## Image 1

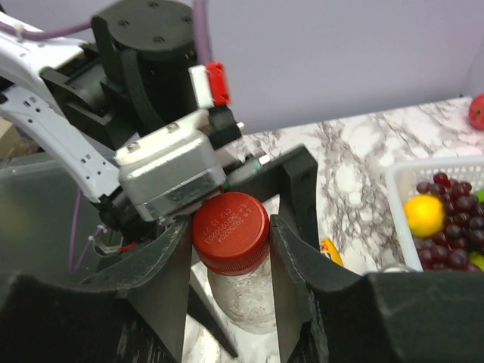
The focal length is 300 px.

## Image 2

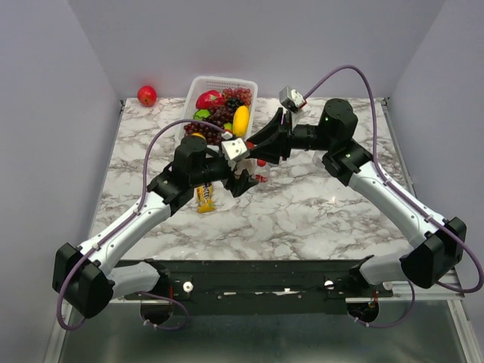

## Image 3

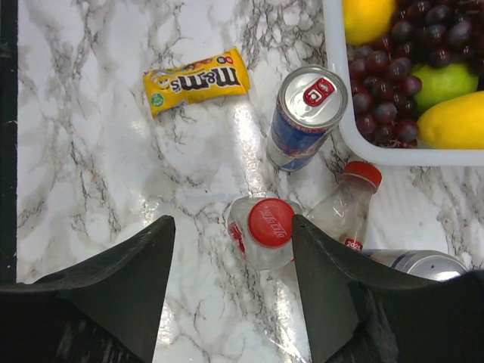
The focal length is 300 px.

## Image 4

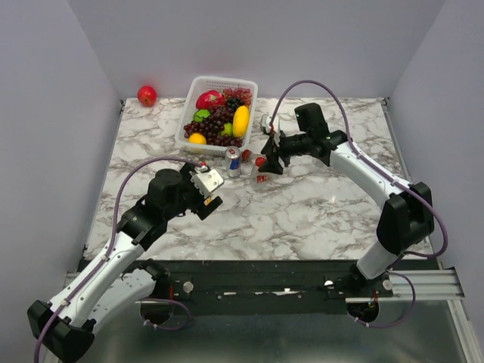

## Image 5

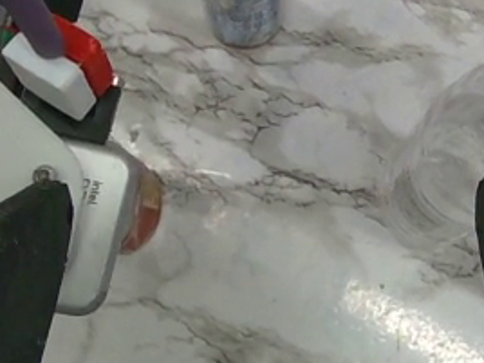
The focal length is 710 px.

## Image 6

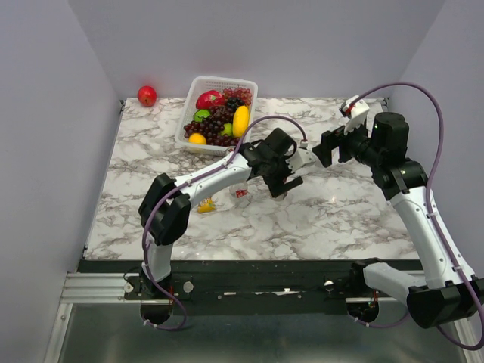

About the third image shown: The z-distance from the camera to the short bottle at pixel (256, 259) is 21cm.
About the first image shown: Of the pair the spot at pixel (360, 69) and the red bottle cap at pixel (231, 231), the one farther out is the spot at pixel (360, 69).
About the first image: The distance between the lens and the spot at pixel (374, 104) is 76cm.
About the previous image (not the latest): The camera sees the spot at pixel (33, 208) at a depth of 13cm.
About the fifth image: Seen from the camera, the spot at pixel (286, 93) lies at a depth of 45cm.
